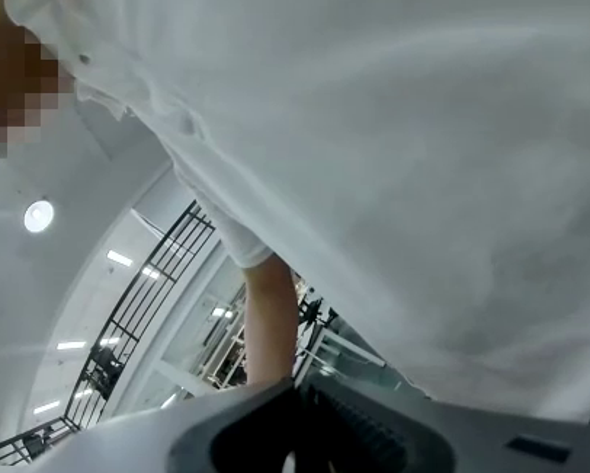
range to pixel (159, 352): 3.10 metres
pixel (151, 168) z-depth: 4.31 metres
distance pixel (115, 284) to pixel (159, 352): 3.47 metres
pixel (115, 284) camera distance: 5.14 metres
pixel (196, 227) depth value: 4.33 metres
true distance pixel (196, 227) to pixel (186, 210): 0.41 metres
